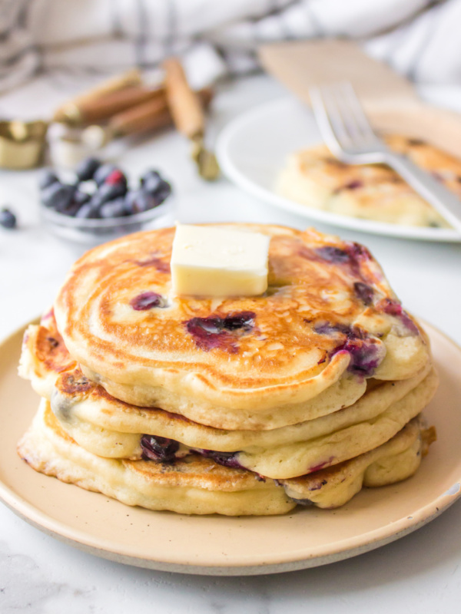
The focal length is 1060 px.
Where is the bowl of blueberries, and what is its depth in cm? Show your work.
Position in the image: (103, 202)
Edges: (40, 203), (172, 202)
Size in pixels = √((172 − 40)² + (203 − 202)²) = 132 px
Actual size ≈ 6.4 cm
Depth = focal length × actual size ÷ size in pixels = 1060 × 6.4 ÷ 132 = 51.4 cm
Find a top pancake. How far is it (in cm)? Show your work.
Position in the image: (236, 332)
Edges: (58, 326), (417, 326)
Size in pixels = 417 − 58 = 359 px
Actual size ≈ 11.6 cm
Depth = focal length × actual size ÷ size in pixels = 1060 × 11.6 ÷ 359 = 34.3 cm
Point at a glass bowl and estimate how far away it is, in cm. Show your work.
Position in the image: (106, 225)
Edges: (46, 228), (174, 217)
Size in pixels = √((174 − 46)² + (228 − 217)²) = 128 px
Actual size ≈ 6.1 cm
Depth = focal length × actual size ÷ size in pixels = 1060 × 6.1 ÷ 128 = 50.5 cm
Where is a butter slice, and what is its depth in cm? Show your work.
Position in the image: (219, 262)
Edges: (171, 258), (266, 265)
Size in pixels = √((266 − 171)² + (265 − 258)²) = 95 px
Actual size ≈ 3.2 cm
Depth = focal length × actual size ÷ size in pixels = 1060 × 3.2 ÷ 95 = 35.7 cm
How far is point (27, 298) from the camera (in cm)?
47.7
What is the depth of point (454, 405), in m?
0.37
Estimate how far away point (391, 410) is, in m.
0.34
